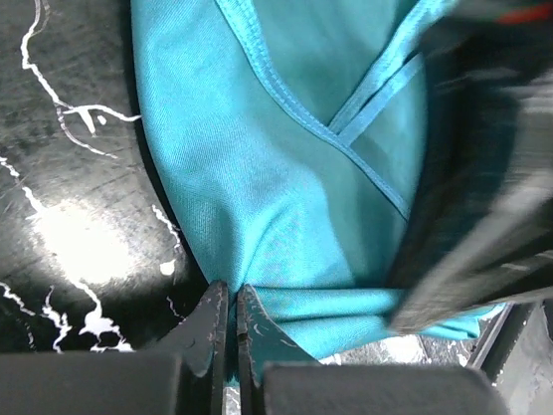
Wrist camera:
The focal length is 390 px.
Q1. How far do the fingertips need to slide left or right to match up with the cloth near (284, 108) (centimetres)? No need to be exact.
A1. 2 centimetres right.

